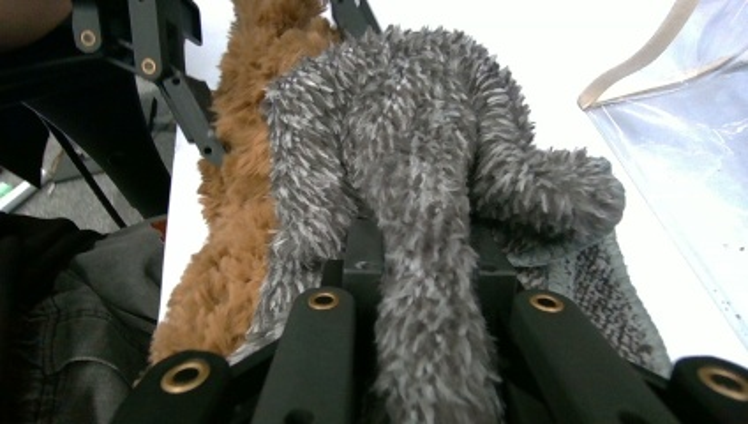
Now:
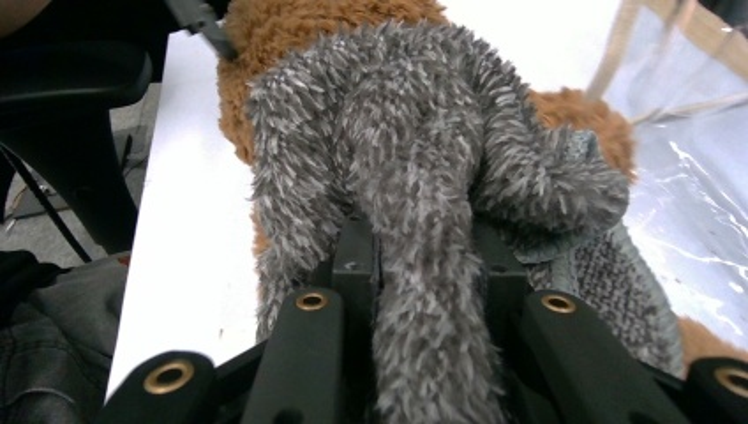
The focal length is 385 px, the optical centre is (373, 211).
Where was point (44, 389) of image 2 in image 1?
[88, 358]
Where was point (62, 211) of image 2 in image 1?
[97, 174]
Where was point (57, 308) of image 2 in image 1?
[97, 273]
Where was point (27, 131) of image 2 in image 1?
[55, 96]
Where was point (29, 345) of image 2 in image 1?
[74, 310]
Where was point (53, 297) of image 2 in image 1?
[93, 263]
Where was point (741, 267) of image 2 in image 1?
out of view
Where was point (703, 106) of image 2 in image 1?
out of view
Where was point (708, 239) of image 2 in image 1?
out of view
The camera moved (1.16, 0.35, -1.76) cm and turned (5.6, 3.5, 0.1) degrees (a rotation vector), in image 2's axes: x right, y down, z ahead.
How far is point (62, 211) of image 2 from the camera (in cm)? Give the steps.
In image 1: (97, 174)
Lens distortion: small
With the camera's turn undone = (97, 174) rotated by (-5.6, -3.5, -0.1) degrees = (61, 211)
Shift in x = 61 - 62 = -1 px, too small to triangulate
Depth by eye ≈ 121.1 cm
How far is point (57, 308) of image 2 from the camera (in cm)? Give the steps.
In image 1: (97, 273)
Lens distortion: small
With the camera's turn undone = (97, 273) rotated by (-5.6, -3.5, -0.1) degrees = (53, 317)
Shift in y = 317 - 308 = 9 px, too small to triangulate
Depth by eye ≈ 31.2 cm
